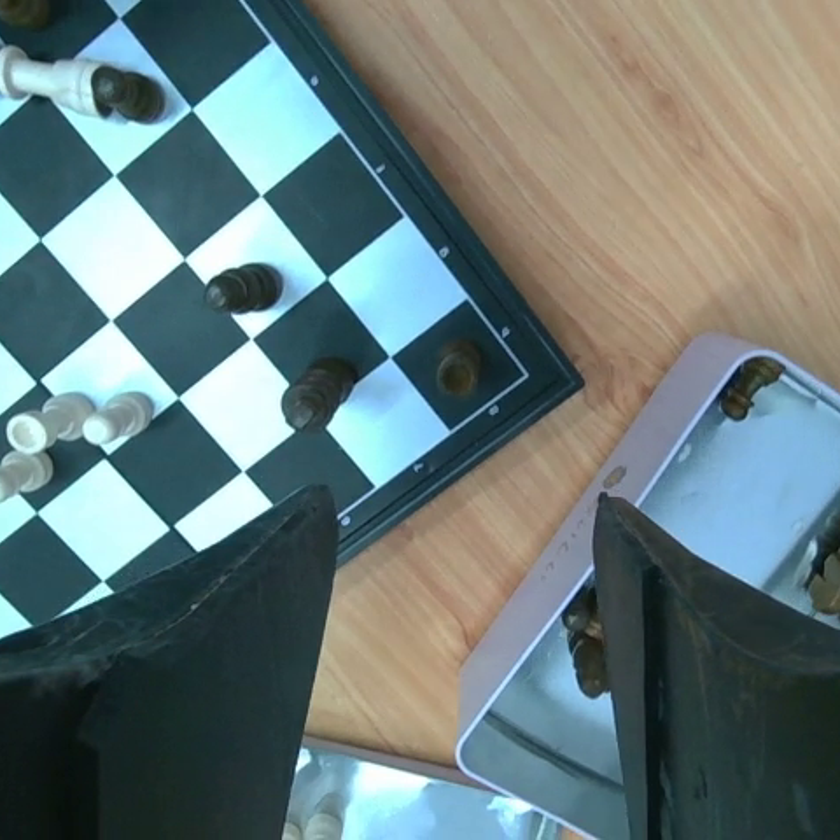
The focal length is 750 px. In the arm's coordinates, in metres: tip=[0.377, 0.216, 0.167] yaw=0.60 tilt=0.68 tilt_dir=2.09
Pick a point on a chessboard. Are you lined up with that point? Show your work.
Chessboard: pixel (69, 219)
Going straight down, the gripper lands at: (458, 394)
Offset right in the image ≈ -0.133 m
Offset up in the image ≈ 0.064 m
Image right, in the arm's axes = (cos(yaw), sin(yaw)) = (cos(0.60), sin(0.60)) = (0.825, 0.565)
Image up, in the arm's axes = (-sin(yaw), cos(yaw)) = (-0.565, 0.825)
Move = offset right * image right + offset up * image up = -0.133 * (0.825, 0.565) + 0.064 * (-0.565, 0.825) = (-0.146, -0.022) m
New position = tip + move = (0.377, 0.216) + (-0.146, -0.022) = (0.231, 0.194) m
Distance to move = sqrt((-0.146)^2 + (-0.022)^2) = 0.148 m
Lined up (within 0.02 m)? 0.148 >= 0.02, so no
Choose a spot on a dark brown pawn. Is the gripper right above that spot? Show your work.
Dark brown pawn: pixel (315, 394)
Going straight down, the gripper lands at: (458, 394)
Offset right in the image ≈ -0.042 m
Offset up in the image ≈ 0.009 m
Image right, in the arm's axes = (cos(yaw), sin(yaw)) = (cos(0.60), sin(0.60)) = (0.825, 0.565)
Image up, in the arm's axes = (-sin(yaw), cos(yaw)) = (-0.565, 0.825)
Move = offset right * image right + offset up * image up = -0.042 * (0.825, 0.565) + 0.009 * (-0.565, 0.825) = (-0.040, -0.016) m
New position = tip + move = (0.377, 0.216) + (-0.040, -0.016) = (0.337, 0.200) m
Distance to move = sqrt((-0.040)^2 + (-0.016)^2) = 0.043 m
Lined up (within 0.02 m)? 0.043 >= 0.02, so no
